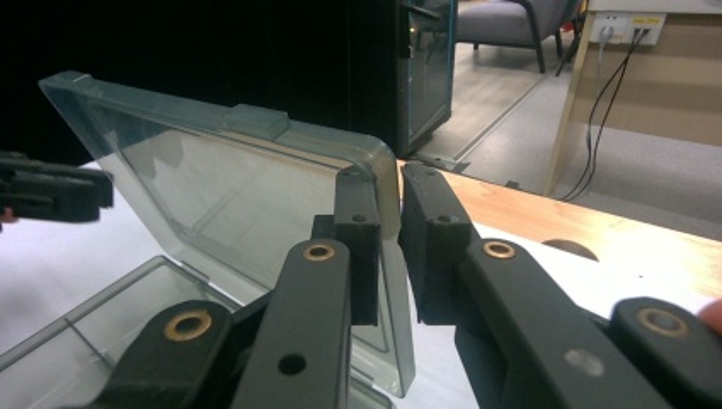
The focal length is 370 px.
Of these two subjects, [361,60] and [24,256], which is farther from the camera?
[361,60]

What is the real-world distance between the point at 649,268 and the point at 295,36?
3.955 feet

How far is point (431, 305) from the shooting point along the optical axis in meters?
0.079

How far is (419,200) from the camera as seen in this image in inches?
3.31

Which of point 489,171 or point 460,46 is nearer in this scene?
point 489,171

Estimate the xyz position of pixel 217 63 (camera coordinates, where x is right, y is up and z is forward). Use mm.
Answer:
(-464, 454, 1194)

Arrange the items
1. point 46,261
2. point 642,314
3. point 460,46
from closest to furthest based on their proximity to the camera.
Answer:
point 642,314, point 46,261, point 460,46

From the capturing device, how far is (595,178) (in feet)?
5.258

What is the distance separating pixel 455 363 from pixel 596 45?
1.320 metres

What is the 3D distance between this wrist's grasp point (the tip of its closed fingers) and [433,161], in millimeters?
1773

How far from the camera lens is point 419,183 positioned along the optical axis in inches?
3.67

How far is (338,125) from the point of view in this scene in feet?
4.724

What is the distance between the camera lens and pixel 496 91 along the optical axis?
2.589m

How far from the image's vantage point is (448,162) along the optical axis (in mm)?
1805

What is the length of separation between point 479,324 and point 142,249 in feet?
1.130

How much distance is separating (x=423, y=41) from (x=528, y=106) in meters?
1.073

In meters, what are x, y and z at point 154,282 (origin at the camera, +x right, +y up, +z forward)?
(-0.142, -0.053, 0.253)

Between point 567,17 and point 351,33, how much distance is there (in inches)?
108.59

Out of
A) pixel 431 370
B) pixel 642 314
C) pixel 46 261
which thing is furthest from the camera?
pixel 46 261

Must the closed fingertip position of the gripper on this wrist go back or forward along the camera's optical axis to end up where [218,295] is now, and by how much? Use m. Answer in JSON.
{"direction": "forward", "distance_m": 0.117}

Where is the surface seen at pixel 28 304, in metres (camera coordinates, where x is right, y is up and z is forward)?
(-0.261, -0.078, 0.288)

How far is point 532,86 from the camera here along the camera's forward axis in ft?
8.604

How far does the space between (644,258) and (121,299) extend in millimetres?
402

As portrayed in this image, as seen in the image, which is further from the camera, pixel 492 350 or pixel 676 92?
pixel 676 92

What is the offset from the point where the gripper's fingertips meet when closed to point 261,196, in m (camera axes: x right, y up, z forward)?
(-0.050, 0.010, 0.040)

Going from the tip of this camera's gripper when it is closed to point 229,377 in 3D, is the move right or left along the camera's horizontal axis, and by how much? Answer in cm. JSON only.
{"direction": "left", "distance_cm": 2.8}

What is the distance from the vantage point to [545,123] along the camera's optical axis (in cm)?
208.6
